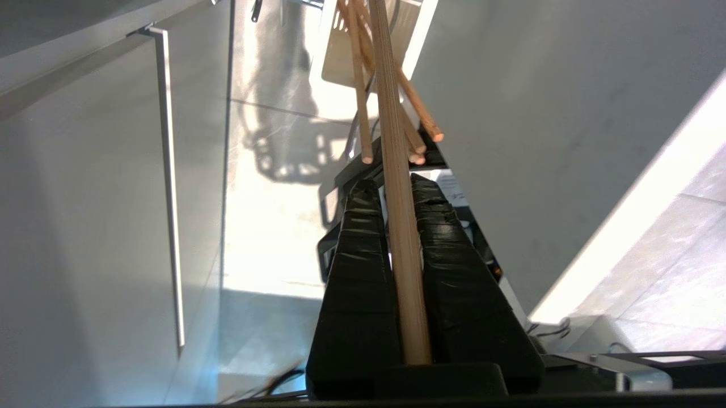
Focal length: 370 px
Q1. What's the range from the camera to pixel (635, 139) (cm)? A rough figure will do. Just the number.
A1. 13

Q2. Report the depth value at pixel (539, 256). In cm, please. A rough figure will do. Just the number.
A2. 17

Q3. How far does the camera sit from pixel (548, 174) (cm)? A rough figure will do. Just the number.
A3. 17

